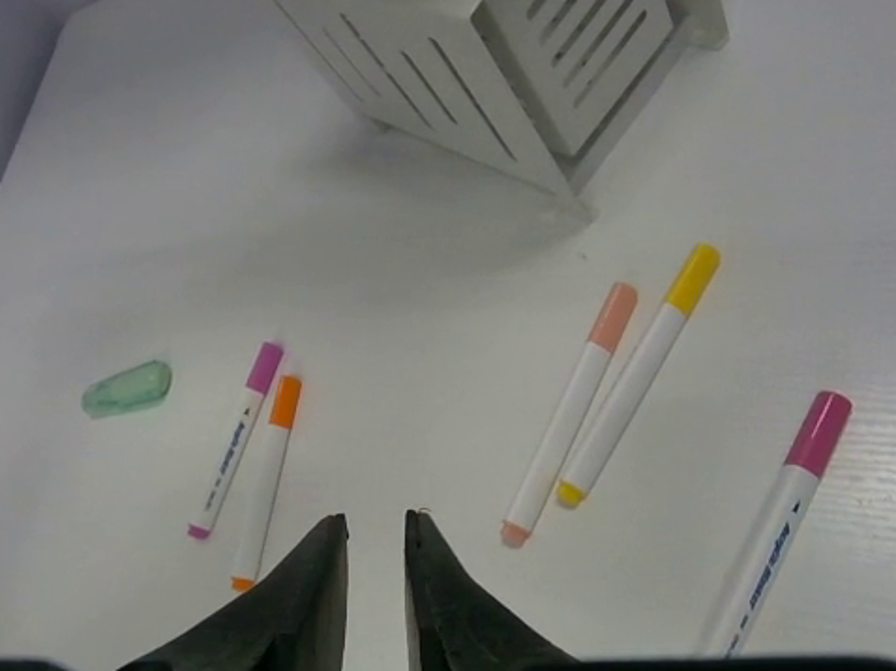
Which is closer to the manipulator's fingertips, the yellow-capped pen seen at (x=649, y=355) or the magenta-capped pen seen at (x=270, y=355)? Reply in plain English. The jaws are nearer to one of the yellow-capped pen seen at (x=649, y=355) and the magenta-capped pen seen at (x=270, y=355), namely the yellow-capped pen.
